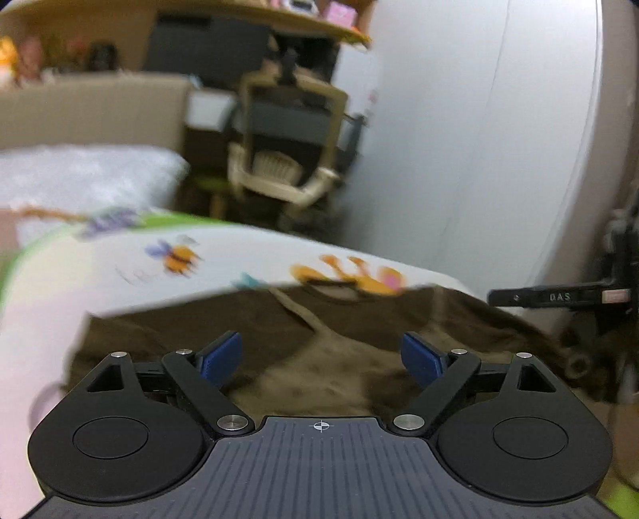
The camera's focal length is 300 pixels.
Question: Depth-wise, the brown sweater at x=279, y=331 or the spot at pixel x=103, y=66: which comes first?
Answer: brown sweater at x=279, y=331

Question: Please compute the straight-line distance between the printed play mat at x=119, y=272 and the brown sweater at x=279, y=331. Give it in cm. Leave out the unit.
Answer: 20.2

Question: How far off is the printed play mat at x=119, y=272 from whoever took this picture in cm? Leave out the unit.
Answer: 29.2

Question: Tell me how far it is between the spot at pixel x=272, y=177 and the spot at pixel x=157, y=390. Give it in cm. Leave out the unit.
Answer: 116.9

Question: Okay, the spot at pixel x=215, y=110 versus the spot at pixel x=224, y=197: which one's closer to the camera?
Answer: spot at pixel x=215, y=110

